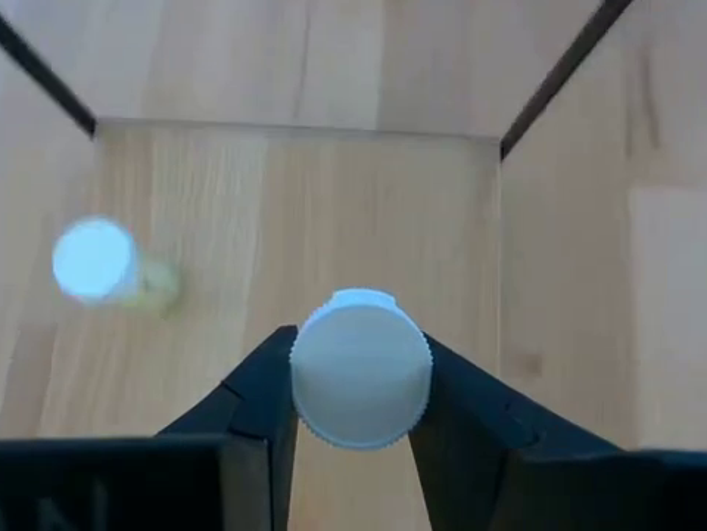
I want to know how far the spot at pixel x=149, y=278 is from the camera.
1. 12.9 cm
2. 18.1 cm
2.
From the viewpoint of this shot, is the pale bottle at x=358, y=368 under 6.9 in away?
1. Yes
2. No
1.
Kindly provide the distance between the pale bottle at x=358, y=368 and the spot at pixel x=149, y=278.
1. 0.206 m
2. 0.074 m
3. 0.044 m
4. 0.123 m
4.
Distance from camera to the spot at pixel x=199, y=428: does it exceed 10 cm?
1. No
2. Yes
1.
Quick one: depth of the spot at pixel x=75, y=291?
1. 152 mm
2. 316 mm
1.
